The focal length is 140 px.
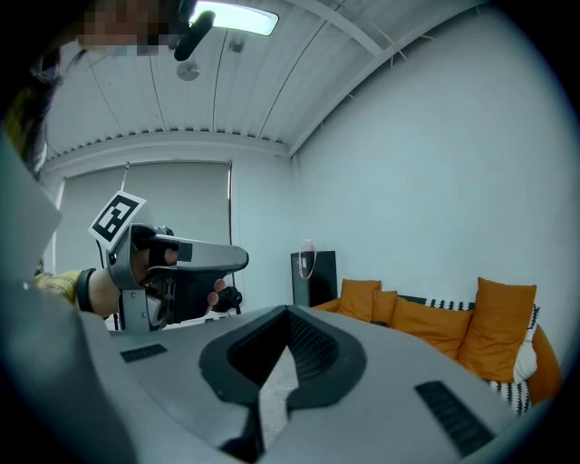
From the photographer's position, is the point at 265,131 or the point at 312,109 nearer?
the point at 312,109

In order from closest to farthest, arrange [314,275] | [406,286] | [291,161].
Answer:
[406,286]
[314,275]
[291,161]

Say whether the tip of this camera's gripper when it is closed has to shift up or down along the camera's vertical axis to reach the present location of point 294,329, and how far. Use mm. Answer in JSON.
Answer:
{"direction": "down", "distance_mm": 21}

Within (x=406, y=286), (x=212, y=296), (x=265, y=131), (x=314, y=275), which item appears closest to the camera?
(x=212, y=296)

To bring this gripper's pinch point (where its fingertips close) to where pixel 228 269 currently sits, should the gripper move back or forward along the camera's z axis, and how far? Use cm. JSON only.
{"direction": "forward", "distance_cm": 3.2}

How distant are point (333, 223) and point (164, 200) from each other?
223.6cm

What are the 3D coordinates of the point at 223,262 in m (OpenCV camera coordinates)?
(-0.071, 0.029, 0.136)

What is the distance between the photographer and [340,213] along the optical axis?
4.722ft

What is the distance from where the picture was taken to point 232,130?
165.2cm

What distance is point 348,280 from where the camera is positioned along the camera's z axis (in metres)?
1.204

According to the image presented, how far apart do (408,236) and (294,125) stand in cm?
202.0

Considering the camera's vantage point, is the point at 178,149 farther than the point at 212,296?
Yes

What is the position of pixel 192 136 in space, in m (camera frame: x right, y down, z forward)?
(-1.409, -1.435, 1.480)

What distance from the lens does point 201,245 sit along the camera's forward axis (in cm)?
12.9

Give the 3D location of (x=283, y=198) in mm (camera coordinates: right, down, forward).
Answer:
(-101, -571, 2057)

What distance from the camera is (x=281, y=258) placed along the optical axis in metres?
1.891

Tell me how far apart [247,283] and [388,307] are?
1519mm

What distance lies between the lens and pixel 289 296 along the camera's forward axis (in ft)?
6.076

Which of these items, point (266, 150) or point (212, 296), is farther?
point (266, 150)

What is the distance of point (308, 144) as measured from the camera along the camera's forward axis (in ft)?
6.268

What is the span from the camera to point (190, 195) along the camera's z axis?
161.3cm

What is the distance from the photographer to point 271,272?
1.802 m

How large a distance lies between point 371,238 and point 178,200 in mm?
2345

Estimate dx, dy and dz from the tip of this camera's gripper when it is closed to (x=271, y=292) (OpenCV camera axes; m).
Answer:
(-0.240, 0.718, 1.652)

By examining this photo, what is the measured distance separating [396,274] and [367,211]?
597 mm

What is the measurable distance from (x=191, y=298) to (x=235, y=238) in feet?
5.450

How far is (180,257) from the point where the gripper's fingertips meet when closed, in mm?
104
